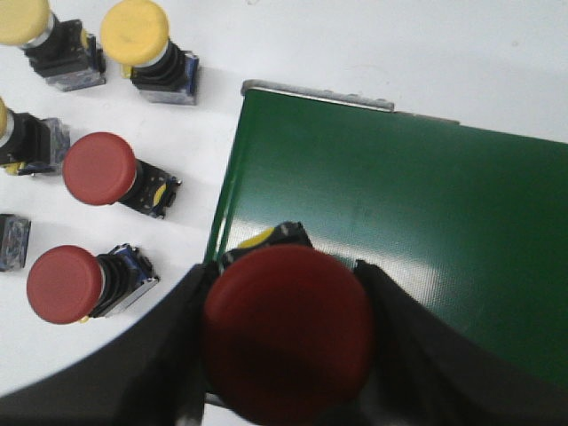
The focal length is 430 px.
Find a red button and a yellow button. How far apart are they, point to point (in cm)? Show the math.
Red button: at (66, 275), depth ≈ 21.5 cm
Yellow button: at (135, 28), depth ≈ 23.5 cm
Offset across the image ≈ 13.1 cm
Depth offset = 23.5 - 21.5 = 2.0 cm
Straight-line distance = √(offset across the image² + depth offset²) = √(13.1² + 2.0²) = 13.3 cm
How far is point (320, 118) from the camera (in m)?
0.23
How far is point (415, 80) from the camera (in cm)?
29.5
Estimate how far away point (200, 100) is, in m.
0.30
